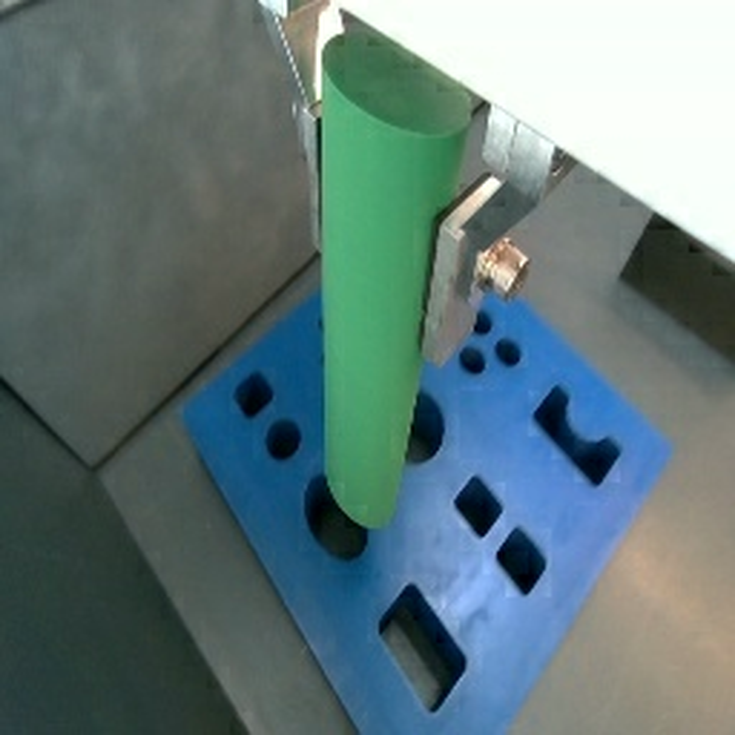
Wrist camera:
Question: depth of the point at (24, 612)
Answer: I'd estimate 7.4 in.

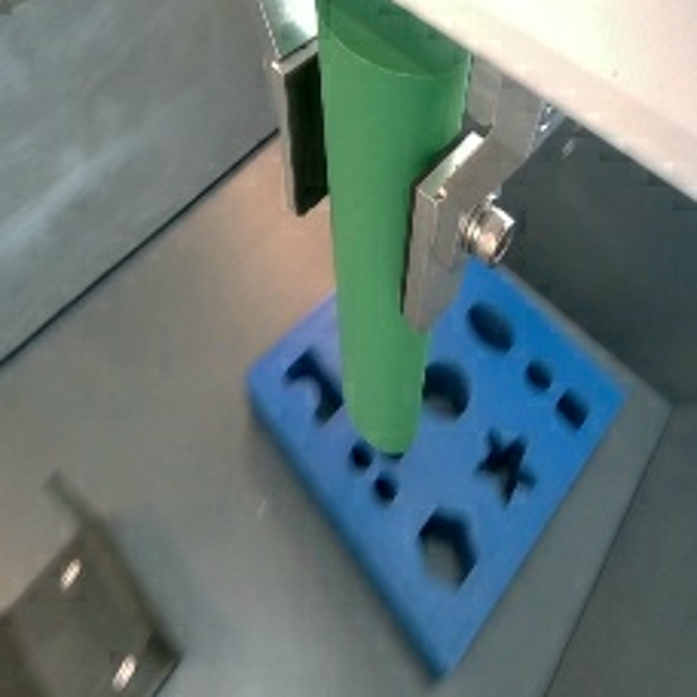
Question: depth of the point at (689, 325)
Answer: I'd estimate 16.4 in.

